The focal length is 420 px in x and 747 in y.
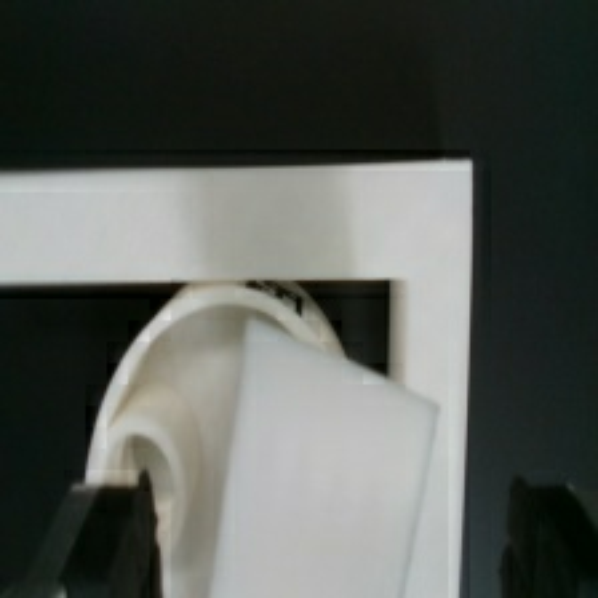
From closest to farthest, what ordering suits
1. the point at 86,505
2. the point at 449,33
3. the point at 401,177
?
1. the point at 86,505
2. the point at 401,177
3. the point at 449,33

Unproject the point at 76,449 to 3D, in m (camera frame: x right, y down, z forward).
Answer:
(-0.090, 0.035, 0.167)

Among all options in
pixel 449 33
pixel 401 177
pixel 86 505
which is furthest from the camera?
pixel 449 33

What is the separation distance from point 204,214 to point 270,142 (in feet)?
0.123

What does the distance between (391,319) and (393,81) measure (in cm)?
4.8

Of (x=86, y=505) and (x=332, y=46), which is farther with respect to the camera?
(x=332, y=46)

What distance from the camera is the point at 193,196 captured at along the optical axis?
12.6 cm

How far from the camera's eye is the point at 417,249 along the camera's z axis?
0.128 metres

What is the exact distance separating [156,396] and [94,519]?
7.3 centimetres

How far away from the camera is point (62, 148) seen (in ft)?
0.513

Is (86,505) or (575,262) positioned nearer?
(86,505)

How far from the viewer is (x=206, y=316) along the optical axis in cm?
14.8

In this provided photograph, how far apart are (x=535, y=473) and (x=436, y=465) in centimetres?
5.8

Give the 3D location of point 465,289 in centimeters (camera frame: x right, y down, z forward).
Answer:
(5.0, -0.1, 12.9)

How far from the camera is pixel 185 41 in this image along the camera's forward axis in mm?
152

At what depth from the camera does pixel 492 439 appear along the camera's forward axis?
6.45 inches

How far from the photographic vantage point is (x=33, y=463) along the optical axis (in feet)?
0.552

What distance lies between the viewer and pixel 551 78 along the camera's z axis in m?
0.151

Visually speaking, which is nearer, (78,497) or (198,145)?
(78,497)

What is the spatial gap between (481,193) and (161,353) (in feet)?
0.394

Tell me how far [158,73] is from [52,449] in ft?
0.307

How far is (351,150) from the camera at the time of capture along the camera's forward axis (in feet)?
0.506

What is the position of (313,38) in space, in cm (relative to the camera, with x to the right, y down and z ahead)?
(0.4, -5.1, 15.1)
